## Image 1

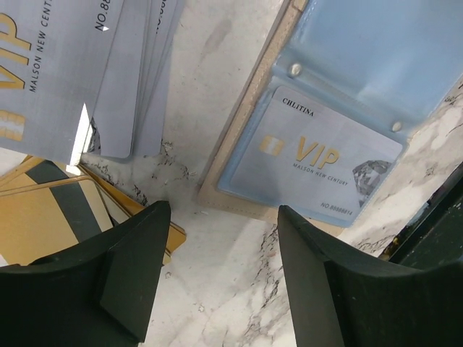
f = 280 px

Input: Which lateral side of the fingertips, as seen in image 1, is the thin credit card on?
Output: Right.
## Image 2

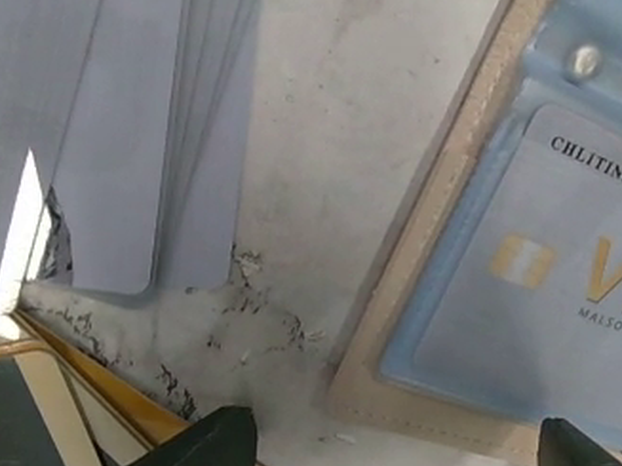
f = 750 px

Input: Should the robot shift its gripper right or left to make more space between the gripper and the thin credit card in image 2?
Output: Left.
